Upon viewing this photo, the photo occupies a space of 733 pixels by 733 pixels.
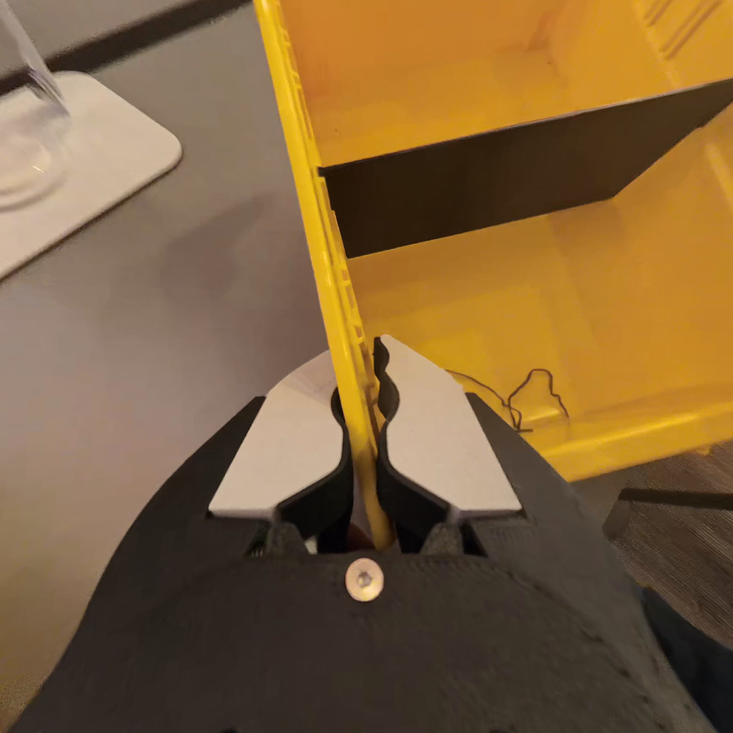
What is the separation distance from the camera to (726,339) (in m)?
0.164

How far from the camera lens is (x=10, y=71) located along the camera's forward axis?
0.968ft

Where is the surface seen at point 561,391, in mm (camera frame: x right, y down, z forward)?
(123, 15, 193)

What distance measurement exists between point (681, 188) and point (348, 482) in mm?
240

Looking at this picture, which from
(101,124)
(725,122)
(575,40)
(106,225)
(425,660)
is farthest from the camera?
(101,124)

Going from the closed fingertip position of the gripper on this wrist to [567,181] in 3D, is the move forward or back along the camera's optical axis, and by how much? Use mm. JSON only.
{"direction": "forward", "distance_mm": 31}

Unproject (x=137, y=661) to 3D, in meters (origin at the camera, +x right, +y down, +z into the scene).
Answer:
(-0.031, 0.039, 0.041)

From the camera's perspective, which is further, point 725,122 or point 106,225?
point 106,225

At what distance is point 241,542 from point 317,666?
2.5 centimetres

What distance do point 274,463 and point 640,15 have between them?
0.289 m

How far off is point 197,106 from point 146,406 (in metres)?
0.289

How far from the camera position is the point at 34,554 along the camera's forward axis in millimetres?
164

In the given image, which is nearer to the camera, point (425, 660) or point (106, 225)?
point (425, 660)

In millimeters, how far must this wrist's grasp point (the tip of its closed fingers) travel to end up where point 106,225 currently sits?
246

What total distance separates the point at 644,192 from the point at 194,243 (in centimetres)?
30.6

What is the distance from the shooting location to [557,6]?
19.3 cm

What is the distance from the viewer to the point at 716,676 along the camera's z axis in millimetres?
189

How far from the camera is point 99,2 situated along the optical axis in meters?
0.342

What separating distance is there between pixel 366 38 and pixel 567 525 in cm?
27.1

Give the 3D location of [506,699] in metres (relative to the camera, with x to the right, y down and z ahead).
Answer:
(0.017, 0.041, 0.038)

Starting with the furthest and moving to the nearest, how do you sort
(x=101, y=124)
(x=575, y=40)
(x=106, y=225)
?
(x=101, y=124), (x=106, y=225), (x=575, y=40)

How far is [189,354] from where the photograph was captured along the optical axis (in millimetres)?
207

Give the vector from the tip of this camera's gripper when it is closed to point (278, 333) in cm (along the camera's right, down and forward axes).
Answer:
(-6.2, -1.3, 7.3)

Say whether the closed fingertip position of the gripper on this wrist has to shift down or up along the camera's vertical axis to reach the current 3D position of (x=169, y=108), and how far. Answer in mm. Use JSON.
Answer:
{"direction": "up", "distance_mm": 232}

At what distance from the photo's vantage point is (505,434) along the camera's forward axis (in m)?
0.080

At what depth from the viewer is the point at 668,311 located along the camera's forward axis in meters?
0.187

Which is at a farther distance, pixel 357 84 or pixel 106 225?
pixel 106 225
